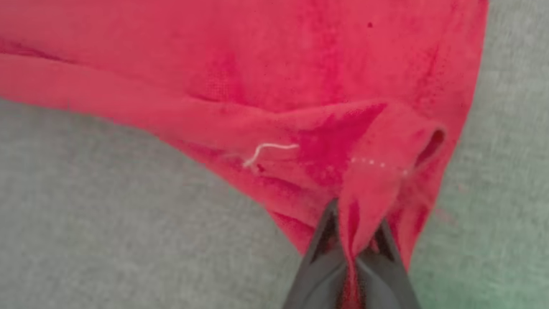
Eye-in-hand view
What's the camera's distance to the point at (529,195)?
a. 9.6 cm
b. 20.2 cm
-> a.
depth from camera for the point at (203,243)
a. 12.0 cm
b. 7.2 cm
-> a.
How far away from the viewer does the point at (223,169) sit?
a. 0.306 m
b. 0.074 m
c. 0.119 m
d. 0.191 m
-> c.
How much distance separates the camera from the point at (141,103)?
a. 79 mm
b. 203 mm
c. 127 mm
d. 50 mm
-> c.
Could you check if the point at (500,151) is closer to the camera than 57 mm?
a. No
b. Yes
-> a.
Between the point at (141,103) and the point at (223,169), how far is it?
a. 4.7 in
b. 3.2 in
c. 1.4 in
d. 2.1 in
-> c.
